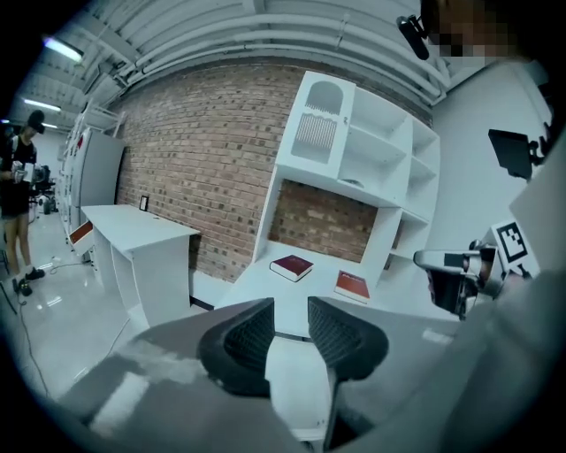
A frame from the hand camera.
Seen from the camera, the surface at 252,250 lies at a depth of 96.8cm.
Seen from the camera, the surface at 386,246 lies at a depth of 64.0cm.
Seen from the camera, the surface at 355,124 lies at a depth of 72.6cm.
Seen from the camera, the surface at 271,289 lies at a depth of 48.8cm.
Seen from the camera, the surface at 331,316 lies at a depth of 7.6cm.
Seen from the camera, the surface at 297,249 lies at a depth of 87.1cm.
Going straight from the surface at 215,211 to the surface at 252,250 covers 41.1cm.
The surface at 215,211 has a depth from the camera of 94.1cm.
